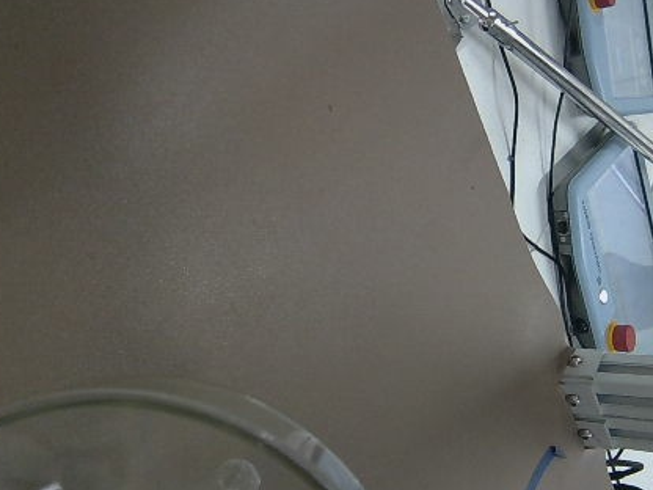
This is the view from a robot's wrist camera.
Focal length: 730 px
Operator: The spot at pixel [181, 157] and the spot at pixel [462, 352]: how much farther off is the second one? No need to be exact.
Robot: about 13 cm
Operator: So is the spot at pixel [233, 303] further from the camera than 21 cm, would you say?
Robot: yes
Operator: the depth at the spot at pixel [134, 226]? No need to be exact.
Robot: about 25 cm
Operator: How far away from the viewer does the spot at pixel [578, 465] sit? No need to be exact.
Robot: about 49 cm
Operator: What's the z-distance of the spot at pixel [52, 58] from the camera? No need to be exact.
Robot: about 23 cm
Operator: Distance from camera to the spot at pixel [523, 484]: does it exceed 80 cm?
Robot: no
